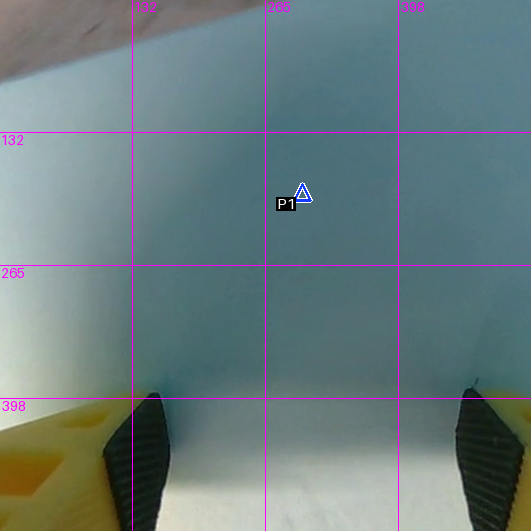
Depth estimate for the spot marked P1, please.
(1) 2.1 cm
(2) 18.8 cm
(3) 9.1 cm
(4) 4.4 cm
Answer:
(3)
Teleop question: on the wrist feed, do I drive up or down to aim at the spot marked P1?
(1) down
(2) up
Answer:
(2)
